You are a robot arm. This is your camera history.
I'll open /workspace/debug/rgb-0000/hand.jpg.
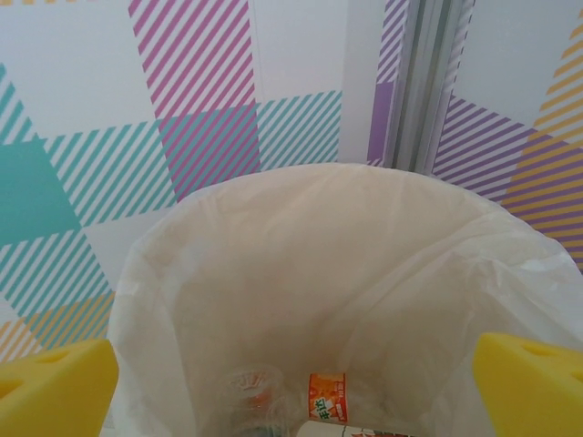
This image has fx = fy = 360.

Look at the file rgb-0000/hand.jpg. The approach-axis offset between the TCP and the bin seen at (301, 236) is 0.238 metres.
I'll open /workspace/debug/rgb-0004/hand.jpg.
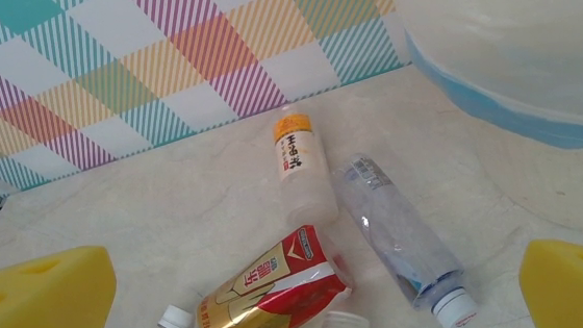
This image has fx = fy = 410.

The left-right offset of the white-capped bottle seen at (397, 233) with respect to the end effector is 0.077 metres right.
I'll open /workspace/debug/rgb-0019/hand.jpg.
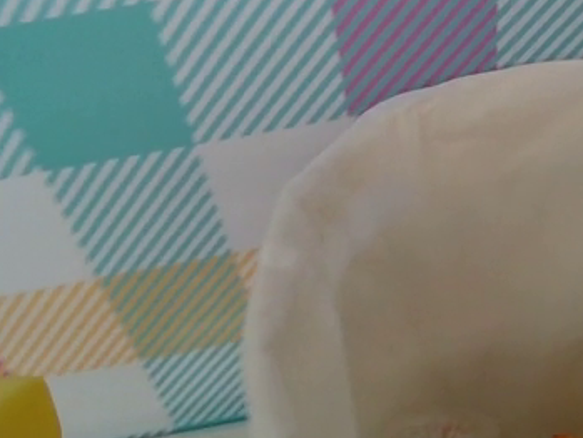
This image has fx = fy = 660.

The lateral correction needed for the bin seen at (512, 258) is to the right.
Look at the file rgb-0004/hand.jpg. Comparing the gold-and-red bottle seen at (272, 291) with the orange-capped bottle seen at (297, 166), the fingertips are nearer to the gold-and-red bottle.
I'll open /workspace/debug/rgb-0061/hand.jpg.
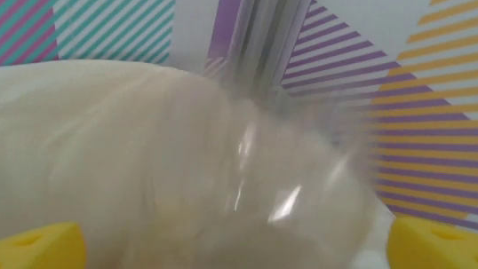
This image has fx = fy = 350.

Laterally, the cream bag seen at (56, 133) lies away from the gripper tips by 0.117 metres left.
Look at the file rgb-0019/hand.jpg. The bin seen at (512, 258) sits 0.374 metres from the camera.
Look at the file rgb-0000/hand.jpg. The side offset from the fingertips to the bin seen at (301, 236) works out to 0.011 metres right.
